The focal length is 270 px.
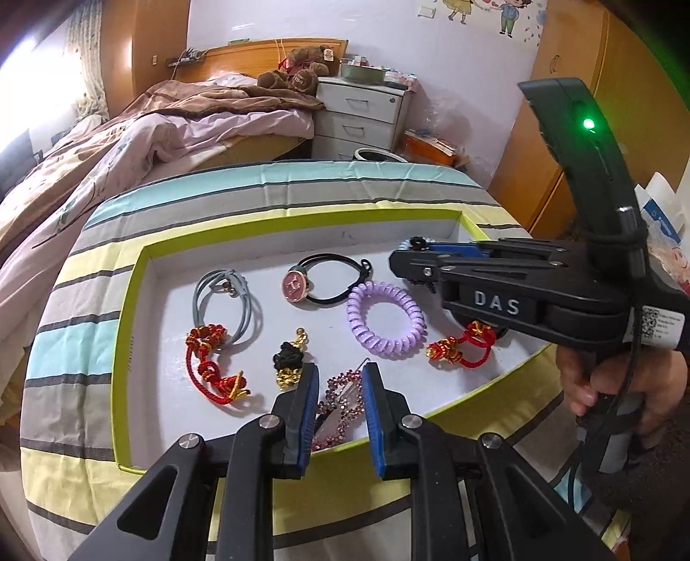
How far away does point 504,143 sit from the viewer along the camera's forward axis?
115.2cm

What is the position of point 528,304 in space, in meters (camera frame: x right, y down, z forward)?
(0.065, 0.001, 0.076)

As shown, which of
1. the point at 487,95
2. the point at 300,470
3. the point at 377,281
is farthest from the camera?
the point at 487,95

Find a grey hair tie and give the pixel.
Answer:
[229, 302]

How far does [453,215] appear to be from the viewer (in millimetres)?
232

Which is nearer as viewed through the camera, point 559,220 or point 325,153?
point 559,220

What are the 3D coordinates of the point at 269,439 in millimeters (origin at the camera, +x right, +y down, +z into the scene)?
(-22, 41, 70)

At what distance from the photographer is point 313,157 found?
1.21 m

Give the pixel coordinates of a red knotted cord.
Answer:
(211, 371)

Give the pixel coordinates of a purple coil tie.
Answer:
(386, 318)

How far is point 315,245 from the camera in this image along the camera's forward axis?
206 mm

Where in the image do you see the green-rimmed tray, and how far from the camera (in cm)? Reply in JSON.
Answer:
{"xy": [130, 311], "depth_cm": 12.2}

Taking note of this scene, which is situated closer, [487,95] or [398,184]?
[398,184]

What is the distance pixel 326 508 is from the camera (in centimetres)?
10.2

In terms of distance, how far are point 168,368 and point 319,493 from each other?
0.11 m

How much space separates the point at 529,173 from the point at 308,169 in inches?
40.32

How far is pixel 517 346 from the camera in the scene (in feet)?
0.58

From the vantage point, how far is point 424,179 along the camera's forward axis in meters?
0.34

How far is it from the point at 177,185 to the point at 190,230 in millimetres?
107

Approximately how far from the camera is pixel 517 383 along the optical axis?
0.515 feet

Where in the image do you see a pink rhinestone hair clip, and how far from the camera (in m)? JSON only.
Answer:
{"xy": [341, 406], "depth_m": 0.121}

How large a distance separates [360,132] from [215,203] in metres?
1.07
